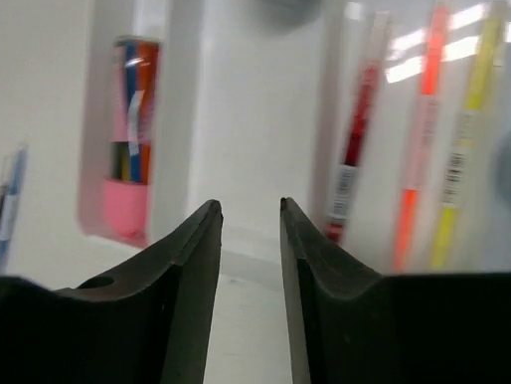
<question>If this photo were flipped left to right, would the blue pen at (9, 212) appear to the left or right of the yellow highlighter at (479, 88)?</question>
<answer>right</answer>
<question>Bucketing x into two bins where bin 0 is the right half, which does the blue pen at (9, 212) fall in, column 1 or column 0?</question>
<answer>column 1</answer>
<question>If the yellow highlighter at (479, 88) and the blue pen at (9, 212) were towed in a line straight toward the camera, would the blue pen at (9, 212) be in front?</question>
<answer>no</answer>
<question>If the blue pen at (9, 212) were perfectly sharp in this shot, would any blur on the yellow highlighter at (479, 88) come from it being behind the focus or in front of the focus?</question>
<answer>in front of the focus</answer>
<question>To close up the packing gap between the gripper and the yellow highlighter at (479, 88), which direction should the yellow highlighter at (479, 88) be pushed, as seen from the camera, left or right?</question>
<answer>left</answer>
